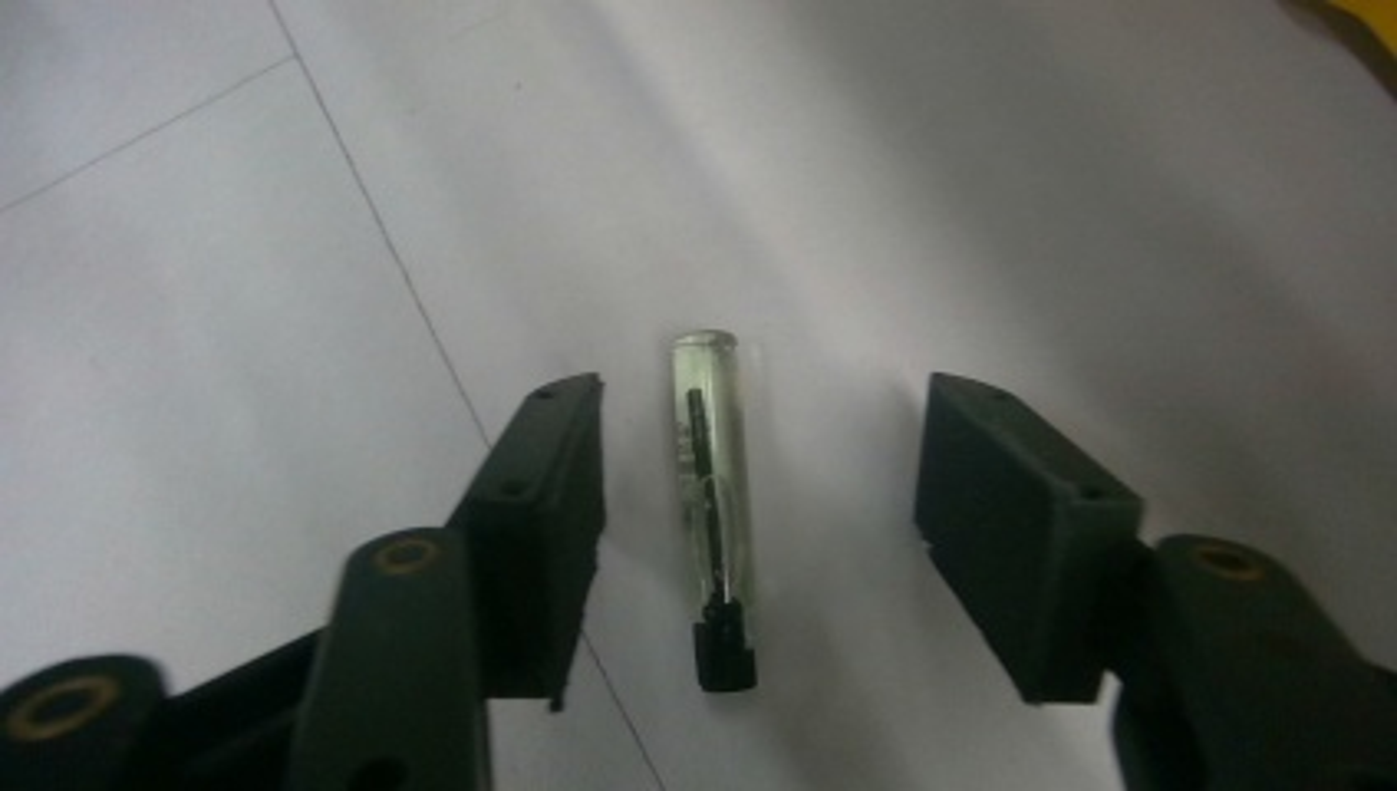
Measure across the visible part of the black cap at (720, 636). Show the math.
Real size ≈ 1.2 cm
Edge pixels: (715, 603), (730, 691)
Apparent size = √((730 - 715)² + (691 - 603)²) = 89 px
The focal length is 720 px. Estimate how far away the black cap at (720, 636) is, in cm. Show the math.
Depth = focal length · real size / apparent size = 720 · 1.2 / 89 = 9.7 cm
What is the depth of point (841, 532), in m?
0.110
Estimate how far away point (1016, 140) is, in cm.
12.0
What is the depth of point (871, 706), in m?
0.106
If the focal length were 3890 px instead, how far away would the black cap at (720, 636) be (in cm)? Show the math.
Depth = focal length · real size / apparent size = 3890 · 1.2 / 89 = 52.4 cm
